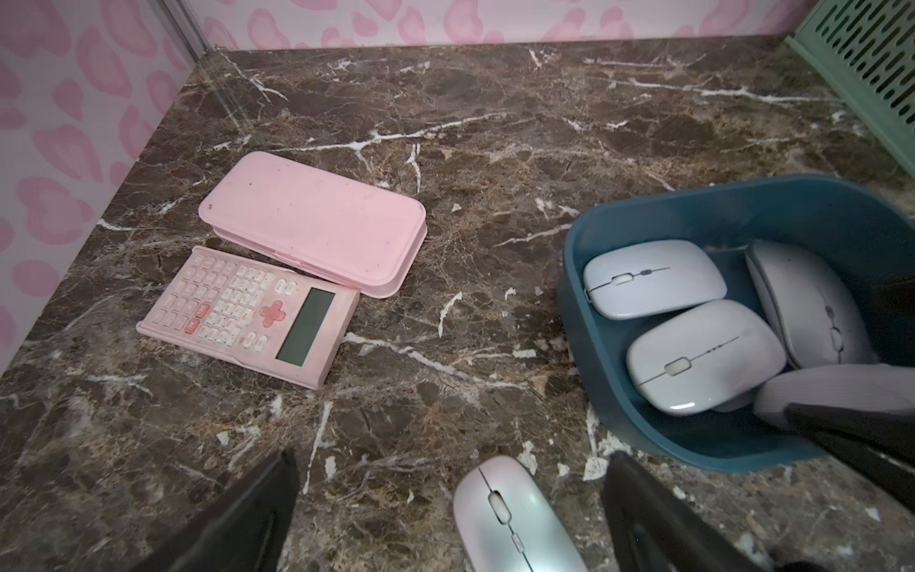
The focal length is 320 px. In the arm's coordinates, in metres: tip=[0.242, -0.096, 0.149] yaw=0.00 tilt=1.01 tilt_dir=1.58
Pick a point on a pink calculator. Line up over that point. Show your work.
Pink calculator: pixel (251, 312)
Where the gripper would land: (449, 480)
Error right in the picture ~ -0.157 m
Error up in the picture ~ 0.109 m
Picture right, in the arm's axes = (cos(yaw), sin(yaw)) = (cos(0.00), sin(0.00)) = (1.000, 0.000)
Picture up, in the arm's axes = (-sin(yaw), cos(yaw)) = (0.000, 1.000)
Move = error right * picture right + error up * picture up = -0.157 * (1.000, 0.000) + 0.109 * (0.000, 1.000) = (-0.157, 0.109) m
New position = tip + move = (0.242, -0.096) + (-0.157, 0.109) = (0.085, 0.013) m
Length of the move = sqrt((-0.157)**2 + 0.109**2) = 0.191 m
Lined up to begin with (within 0.02 m)? 0.191 >= 0.02, so no
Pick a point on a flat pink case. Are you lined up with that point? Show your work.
Flat pink case: pixel (317, 221)
Where the gripper would land: (449, 480)
Error right in the picture ~ -0.114 m
Error up in the picture ~ 0.184 m
Picture right, in the arm's axes = (cos(yaw), sin(yaw)) = (cos(0.00), sin(0.00)) = (1.000, 0.000)
Picture up, in the arm's axes = (-sin(yaw), cos(yaw)) = (0.000, 1.000)
Move = error right * picture right + error up * picture up = -0.114 * (1.000, 0.000) + 0.184 * (0.000, 1.000) = (-0.114, 0.184) m
New position = tip + move = (0.242, -0.096) + (-0.114, 0.184) = (0.128, 0.088) m
Length of the move = sqrt((-0.114)**2 + 0.184**2) = 0.216 m
Lined up (within 0.02 m)? 0.216 >= 0.02, so no
